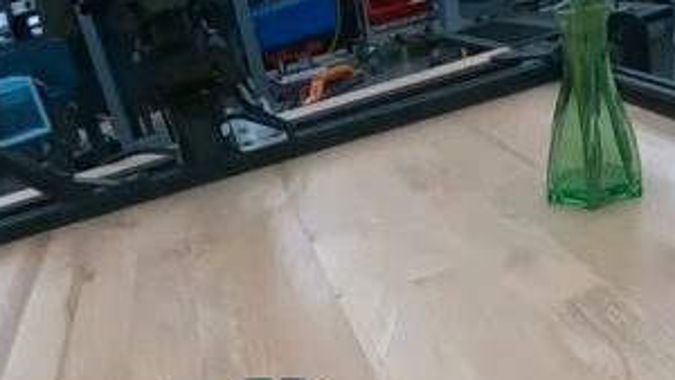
Prompt: Next, the distance between the surface at (59, 194) and the surface at (367, 237).
Response: 34.7 centimeters

Prompt: The surface at (633, 304) and the surface at (367, 237): which one is nearer to the camera?
Response: the surface at (633, 304)

Prompt: How far does the surface at (550, 329) lie from the point of view of this shot?
Response: 39.6 centimeters

Prompt: Has the surface at (334, 124) got more than 100 centimeters of space between it and the camera? Return a boolean.
Response: false

